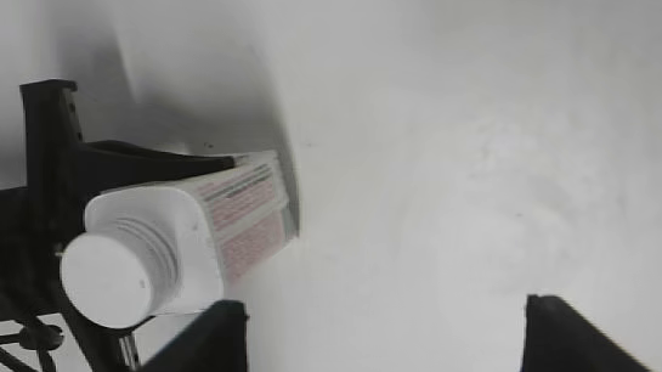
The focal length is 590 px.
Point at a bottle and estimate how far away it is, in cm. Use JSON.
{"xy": [163, 248], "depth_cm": 23.9}
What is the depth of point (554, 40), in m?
0.278
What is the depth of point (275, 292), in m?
0.363
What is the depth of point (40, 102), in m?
0.293
